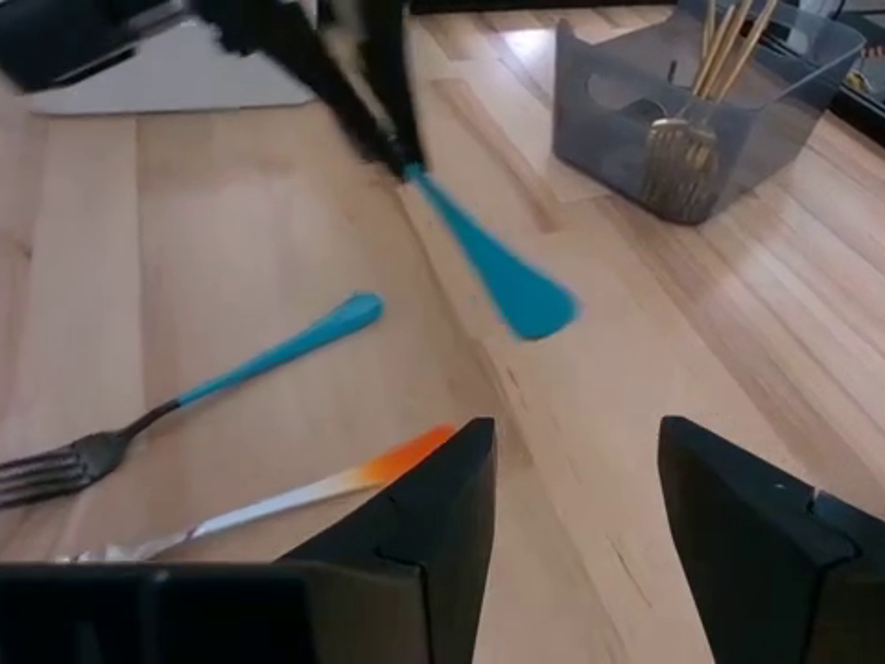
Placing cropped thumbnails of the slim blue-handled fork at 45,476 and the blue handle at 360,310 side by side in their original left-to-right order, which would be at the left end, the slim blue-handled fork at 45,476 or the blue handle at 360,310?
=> the slim blue-handled fork
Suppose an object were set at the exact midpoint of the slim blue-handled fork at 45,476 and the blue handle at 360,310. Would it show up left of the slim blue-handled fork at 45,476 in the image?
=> no
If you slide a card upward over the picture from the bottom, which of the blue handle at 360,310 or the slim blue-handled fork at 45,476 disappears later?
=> the blue handle
